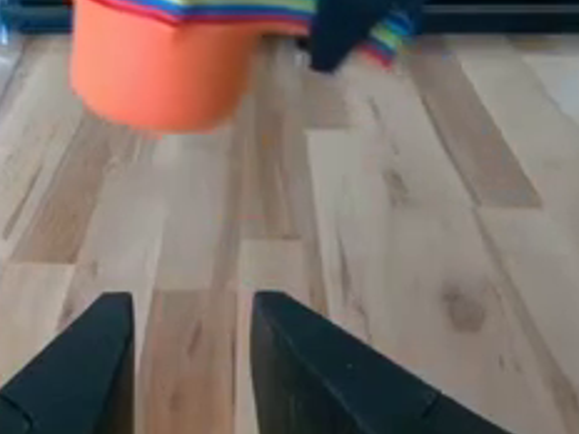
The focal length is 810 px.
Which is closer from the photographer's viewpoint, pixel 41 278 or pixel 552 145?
pixel 41 278

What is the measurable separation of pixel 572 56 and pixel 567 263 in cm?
32.6

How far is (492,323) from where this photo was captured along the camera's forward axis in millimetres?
412

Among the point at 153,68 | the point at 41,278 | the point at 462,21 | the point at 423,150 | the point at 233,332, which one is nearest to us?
the point at 153,68

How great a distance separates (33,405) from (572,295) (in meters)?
0.40

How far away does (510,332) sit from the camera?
40.7cm

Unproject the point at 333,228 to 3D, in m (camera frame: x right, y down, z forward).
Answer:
(0.022, 0.006, 0.476)

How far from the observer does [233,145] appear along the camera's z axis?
0.56 meters

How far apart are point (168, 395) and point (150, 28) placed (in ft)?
0.52

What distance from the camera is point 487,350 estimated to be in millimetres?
393

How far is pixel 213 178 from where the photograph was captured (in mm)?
519

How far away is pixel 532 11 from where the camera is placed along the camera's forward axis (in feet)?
2.53

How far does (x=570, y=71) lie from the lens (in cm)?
69.6

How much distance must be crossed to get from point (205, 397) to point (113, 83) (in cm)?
14.1

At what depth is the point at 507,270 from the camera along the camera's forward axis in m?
0.45

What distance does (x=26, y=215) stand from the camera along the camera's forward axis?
1.533ft

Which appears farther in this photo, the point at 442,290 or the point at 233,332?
the point at 442,290

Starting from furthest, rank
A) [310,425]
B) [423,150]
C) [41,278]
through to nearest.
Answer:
[423,150] > [41,278] > [310,425]

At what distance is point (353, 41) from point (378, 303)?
5.42 inches

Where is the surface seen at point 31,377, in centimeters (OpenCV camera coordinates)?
(-2.5, 1.6, 7.5)

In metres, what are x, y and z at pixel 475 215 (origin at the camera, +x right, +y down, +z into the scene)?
(0.103, -0.001, 0.496)

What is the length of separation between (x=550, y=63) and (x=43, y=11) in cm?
45.4

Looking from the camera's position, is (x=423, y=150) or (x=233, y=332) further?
(x=423, y=150)
